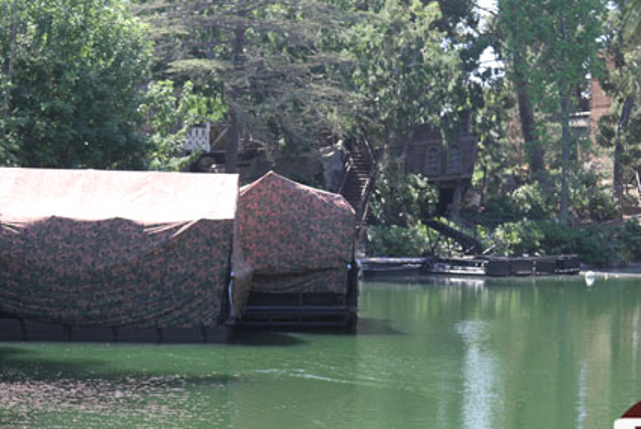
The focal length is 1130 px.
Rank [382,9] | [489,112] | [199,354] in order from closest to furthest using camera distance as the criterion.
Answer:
[199,354]
[382,9]
[489,112]

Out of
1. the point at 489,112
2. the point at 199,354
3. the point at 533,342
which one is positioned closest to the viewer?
the point at 199,354

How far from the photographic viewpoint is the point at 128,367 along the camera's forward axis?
73.1 feet

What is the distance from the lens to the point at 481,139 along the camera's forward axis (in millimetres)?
68815

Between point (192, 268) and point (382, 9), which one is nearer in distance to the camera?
point (192, 268)

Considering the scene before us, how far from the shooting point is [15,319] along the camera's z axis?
2591 cm

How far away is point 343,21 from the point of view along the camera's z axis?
53.1m

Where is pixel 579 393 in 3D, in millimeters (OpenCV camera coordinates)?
(4812, 3317, 21057)

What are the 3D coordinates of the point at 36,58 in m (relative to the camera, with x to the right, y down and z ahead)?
(-9.41, -5.18, 37.46)

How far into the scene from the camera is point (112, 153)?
126 feet

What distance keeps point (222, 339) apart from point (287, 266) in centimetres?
360

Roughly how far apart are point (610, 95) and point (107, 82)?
4125cm

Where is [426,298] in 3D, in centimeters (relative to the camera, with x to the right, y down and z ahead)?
(385, 305, 4130)

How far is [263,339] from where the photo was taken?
2748 cm

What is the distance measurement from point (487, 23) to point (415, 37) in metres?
13.2

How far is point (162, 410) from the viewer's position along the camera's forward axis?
17848 millimetres

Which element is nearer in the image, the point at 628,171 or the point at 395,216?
the point at 395,216

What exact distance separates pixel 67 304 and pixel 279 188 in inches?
260

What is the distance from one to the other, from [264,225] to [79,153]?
11126mm

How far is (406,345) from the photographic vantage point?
1075 inches

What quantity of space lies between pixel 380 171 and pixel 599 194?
16160 mm

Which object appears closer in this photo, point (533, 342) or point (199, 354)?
point (199, 354)

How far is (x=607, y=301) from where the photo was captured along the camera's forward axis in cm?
4206
